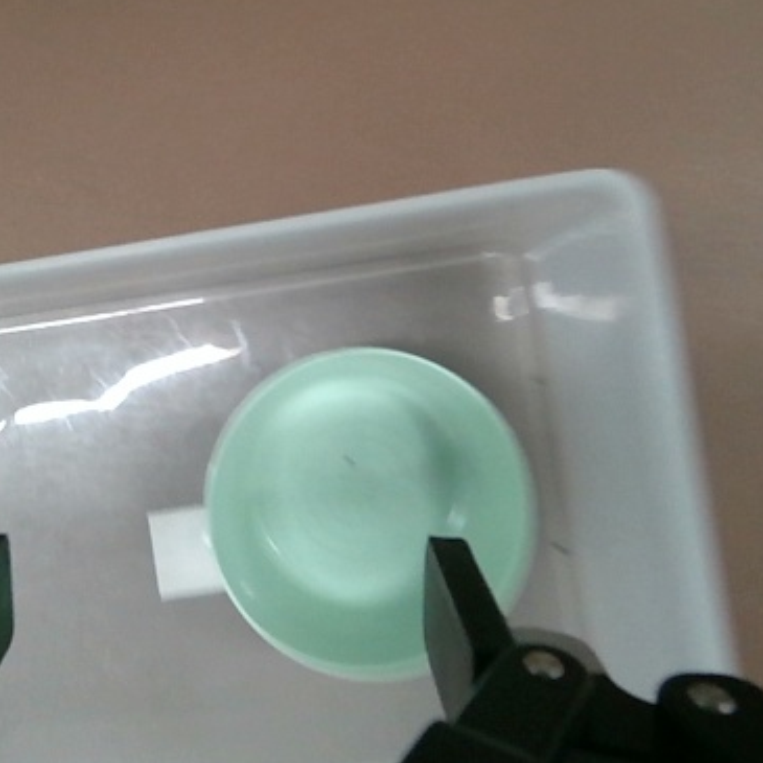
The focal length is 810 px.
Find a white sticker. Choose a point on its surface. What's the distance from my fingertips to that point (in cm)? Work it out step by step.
Where the fingertips would meet: at (217, 595), depth ≈ 16.4 cm
White sticker: at (180, 555), depth ≈ 34.5 cm
Forward = object depth − fingertip depth = 34.5 − 16.4 = 18.1 cm
Right of the fingertips ≈ -2.7 cm
Down from the fingertips ≈ 5.1 cm
Distance = √(forward² + right² + down²) = √(18.1² + (-2.7)² + 5.1²) = 19.0 cm
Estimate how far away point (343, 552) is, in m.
0.343
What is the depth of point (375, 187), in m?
0.350
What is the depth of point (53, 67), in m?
0.357
